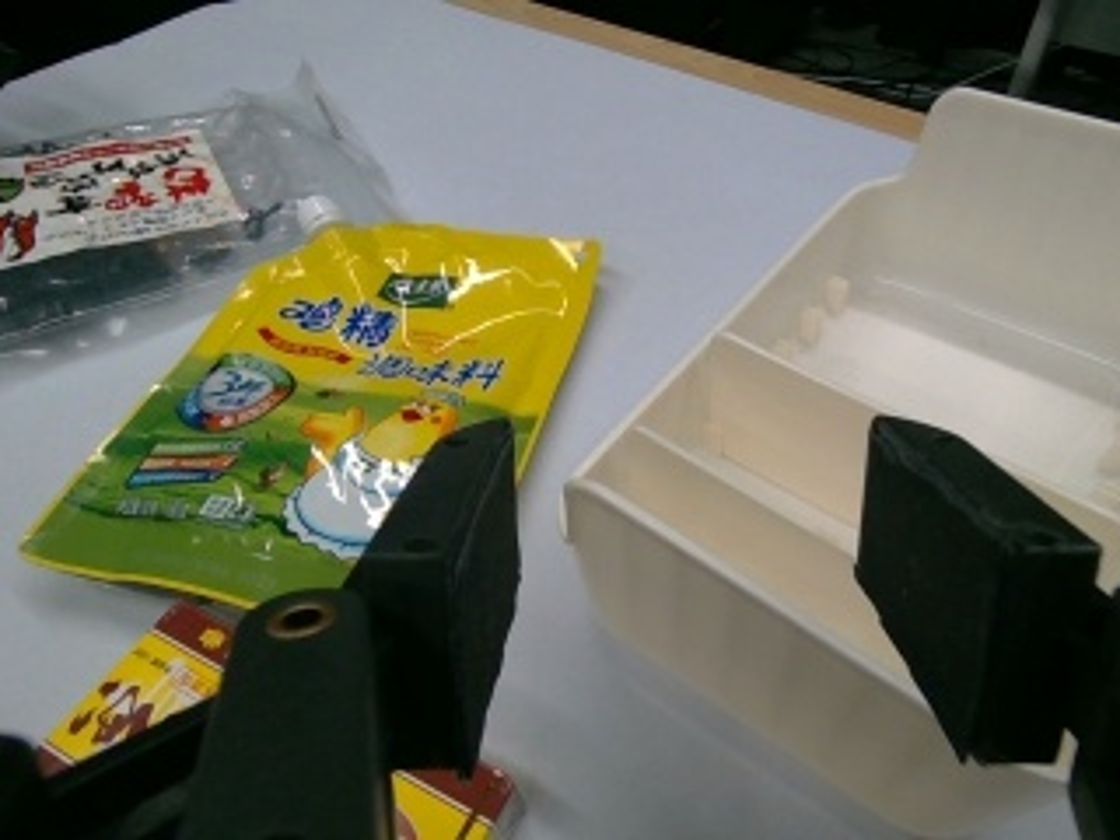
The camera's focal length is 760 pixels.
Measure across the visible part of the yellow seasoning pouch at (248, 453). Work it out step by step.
Actual size ≈ 23.6 cm
Edge pixels: (56, 567), (596, 249)
Size in the image = √((596 - 56)² + (567 - 249)²) = 627 px
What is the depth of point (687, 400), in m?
0.255
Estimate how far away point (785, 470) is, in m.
0.266
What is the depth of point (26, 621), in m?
0.249
